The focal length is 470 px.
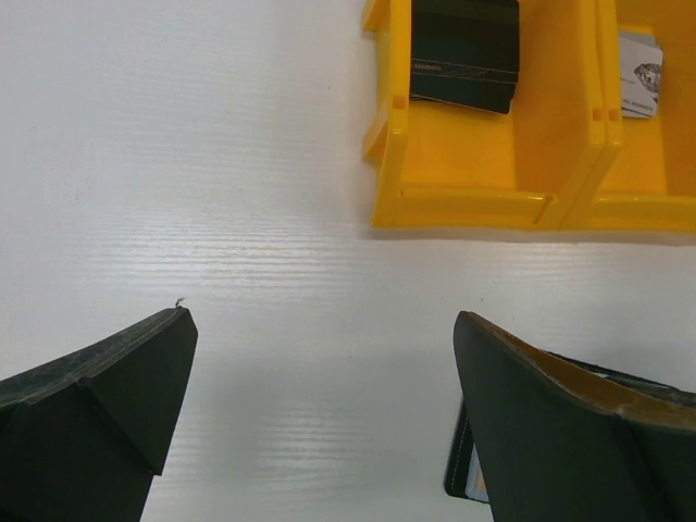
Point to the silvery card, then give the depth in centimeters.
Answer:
(638, 76), 34.9 centimeters

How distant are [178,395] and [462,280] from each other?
222 mm

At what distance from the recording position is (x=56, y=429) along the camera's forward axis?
0.253 feet

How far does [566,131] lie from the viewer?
27.5 cm

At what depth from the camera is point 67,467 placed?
0.264 feet

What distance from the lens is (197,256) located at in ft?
0.941

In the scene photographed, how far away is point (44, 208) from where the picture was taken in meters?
0.274

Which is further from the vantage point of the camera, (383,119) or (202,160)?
(202,160)

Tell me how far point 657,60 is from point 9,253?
0.459m

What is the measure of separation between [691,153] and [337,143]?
0.245 metres

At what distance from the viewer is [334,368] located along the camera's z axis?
0.294 meters

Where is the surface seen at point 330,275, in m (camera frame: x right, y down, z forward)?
(-0.012, 0.009, 0.300)

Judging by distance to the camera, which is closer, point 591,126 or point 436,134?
point 591,126

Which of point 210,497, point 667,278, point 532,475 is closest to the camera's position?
point 532,475

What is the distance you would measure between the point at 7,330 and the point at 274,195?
17.3cm

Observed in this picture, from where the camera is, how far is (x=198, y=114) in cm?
29.6

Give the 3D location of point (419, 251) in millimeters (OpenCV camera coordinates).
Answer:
(47, -6, 313)

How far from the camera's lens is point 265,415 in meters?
0.284
